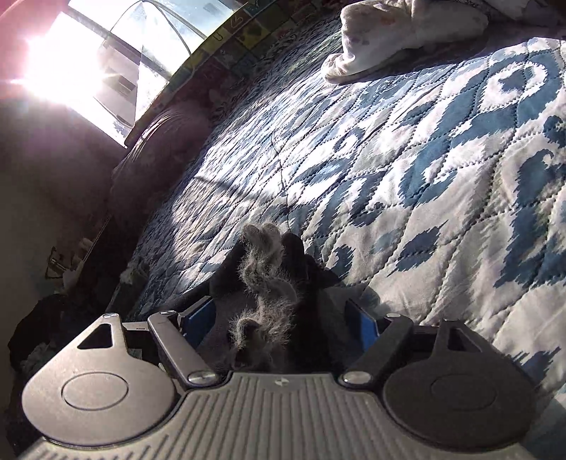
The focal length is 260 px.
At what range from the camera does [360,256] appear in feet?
0.54

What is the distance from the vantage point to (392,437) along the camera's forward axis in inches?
1.42

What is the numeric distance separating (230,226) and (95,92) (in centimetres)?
196.4

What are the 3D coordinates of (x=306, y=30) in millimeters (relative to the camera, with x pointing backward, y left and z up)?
(-1188, -162, 1227)

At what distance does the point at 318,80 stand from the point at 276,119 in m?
0.12

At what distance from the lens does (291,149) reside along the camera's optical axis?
1.123ft

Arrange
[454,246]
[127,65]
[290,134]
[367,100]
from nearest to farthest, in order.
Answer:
[454,246] < [367,100] < [290,134] < [127,65]

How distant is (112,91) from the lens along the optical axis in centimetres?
140.2

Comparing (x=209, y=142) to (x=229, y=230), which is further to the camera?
(x=209, y=142)

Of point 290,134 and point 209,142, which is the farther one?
point 209,142

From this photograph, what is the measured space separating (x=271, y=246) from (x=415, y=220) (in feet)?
0.29

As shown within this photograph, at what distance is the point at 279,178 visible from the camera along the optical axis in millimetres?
316

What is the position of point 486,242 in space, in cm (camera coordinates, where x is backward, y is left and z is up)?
(-10.2, -10.4, -0.2)

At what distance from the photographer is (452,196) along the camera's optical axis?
0.13m

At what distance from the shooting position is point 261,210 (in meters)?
0.31

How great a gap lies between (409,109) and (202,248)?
32.4cm

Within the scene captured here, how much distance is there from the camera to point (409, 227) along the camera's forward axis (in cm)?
14.7
